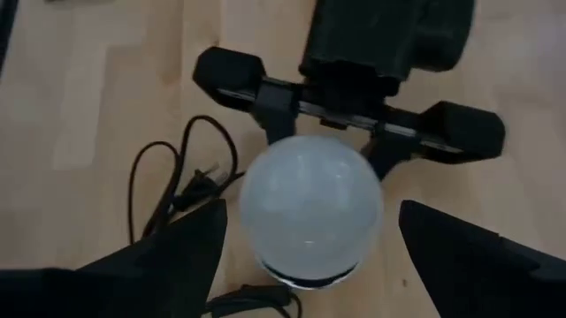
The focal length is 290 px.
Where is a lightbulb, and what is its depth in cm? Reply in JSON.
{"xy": [309, 212], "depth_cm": 9.9}
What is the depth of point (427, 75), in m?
0.268
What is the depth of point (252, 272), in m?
0.231
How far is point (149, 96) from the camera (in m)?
0.283
